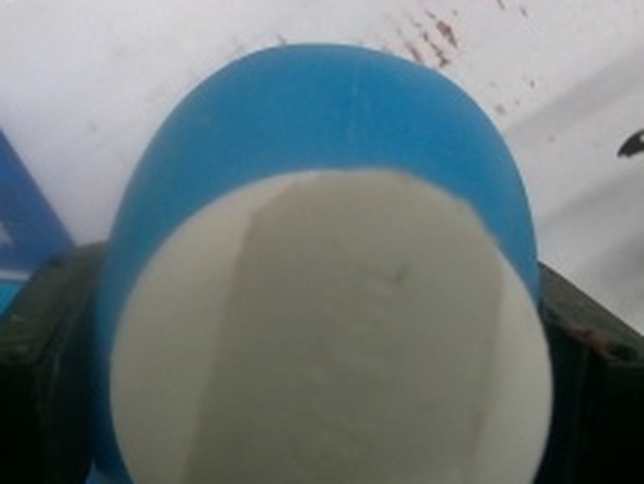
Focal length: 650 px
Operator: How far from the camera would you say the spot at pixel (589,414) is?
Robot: 0.080 m.
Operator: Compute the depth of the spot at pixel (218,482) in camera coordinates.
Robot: 0.061 m.
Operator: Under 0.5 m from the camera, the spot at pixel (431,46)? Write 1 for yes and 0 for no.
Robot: 1
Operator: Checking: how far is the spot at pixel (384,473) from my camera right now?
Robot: 0.062 m.
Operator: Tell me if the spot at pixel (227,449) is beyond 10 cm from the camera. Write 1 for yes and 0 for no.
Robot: 0
